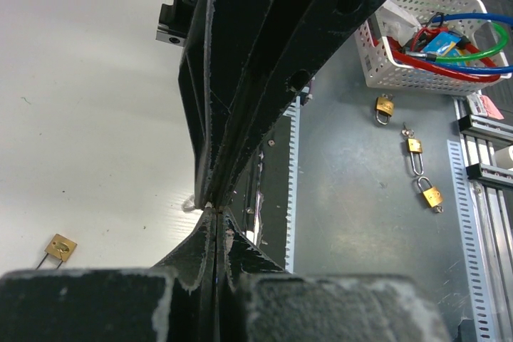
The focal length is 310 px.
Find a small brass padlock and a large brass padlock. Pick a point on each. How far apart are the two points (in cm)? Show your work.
Small brass padlock: pixel (385, 106), depth ≈ 61.2 cm
Large brass padlock: pixel (431, 194), depth ≈ 56.9 cm
Difference in the image plane ≈ 18.3 cm
Depth difference = 61.2 - 56.9 = 4.3 cm
Distance = sqrt(difference in the image plane^2 + depth difference^2) = sqrt(18.3^2 + 4.3^2) = 18.8 cm
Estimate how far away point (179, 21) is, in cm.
15.2
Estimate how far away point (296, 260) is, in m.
0.475
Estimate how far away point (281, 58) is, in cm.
11.0
